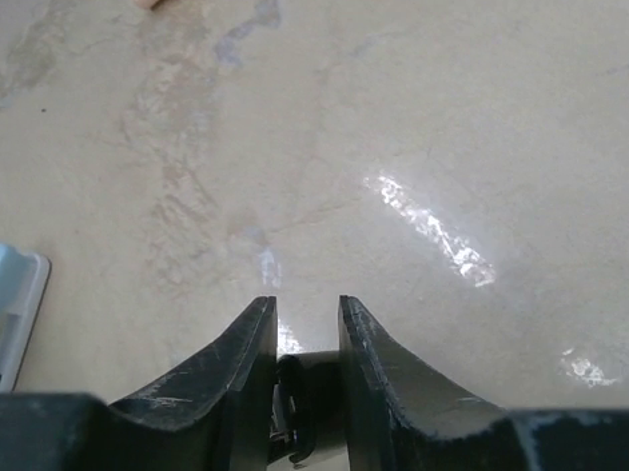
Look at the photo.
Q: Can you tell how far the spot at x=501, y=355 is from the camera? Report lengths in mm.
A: 220 mm
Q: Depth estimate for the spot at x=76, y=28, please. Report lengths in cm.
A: 44.9 cm
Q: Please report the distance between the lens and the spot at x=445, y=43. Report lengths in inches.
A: 10.9 in
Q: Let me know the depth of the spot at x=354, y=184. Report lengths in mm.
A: 277 mm
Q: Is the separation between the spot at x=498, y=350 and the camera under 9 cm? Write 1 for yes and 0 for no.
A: 0
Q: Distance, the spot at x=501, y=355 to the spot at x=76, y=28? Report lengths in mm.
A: 430 mm
